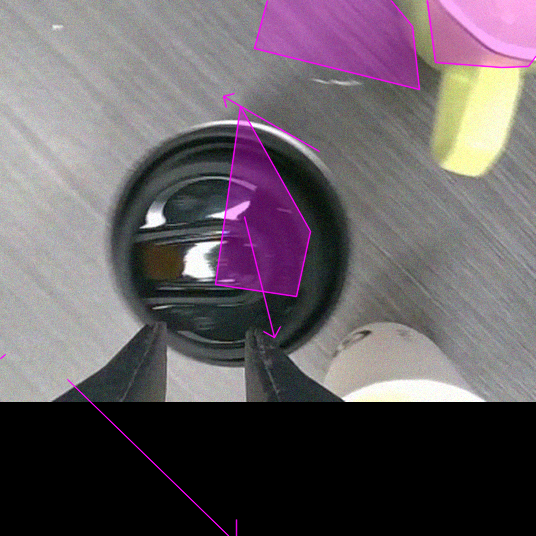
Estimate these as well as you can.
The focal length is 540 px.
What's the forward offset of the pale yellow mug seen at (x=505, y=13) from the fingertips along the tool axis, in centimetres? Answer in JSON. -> {"result_cm": 17.1}
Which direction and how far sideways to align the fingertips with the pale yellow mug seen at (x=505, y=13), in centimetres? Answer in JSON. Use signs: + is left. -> {"left_cm": -13.8}
